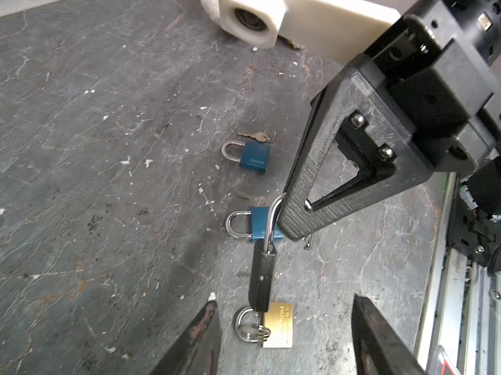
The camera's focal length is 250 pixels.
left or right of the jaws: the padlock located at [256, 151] Relative to the gripper, the padlock located at [256, 151] is on the left.
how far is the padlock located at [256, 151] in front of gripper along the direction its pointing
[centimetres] The gripper's remaining advance to be level with the padlock located at [256, 151] is 24.9 cm.
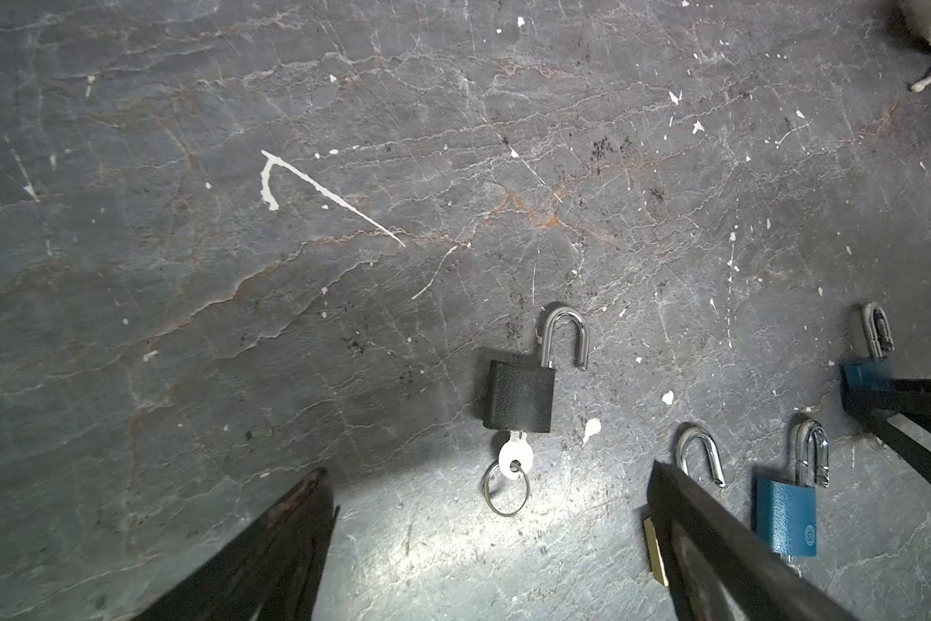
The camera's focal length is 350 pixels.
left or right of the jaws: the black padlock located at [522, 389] Relative to the gripper, the black padlock located at [522, 389] is on the right.
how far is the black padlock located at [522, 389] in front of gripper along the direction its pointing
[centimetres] The gripper's remaining advance to be level with the black padlock located at [522, 389] is 6.1 cm.
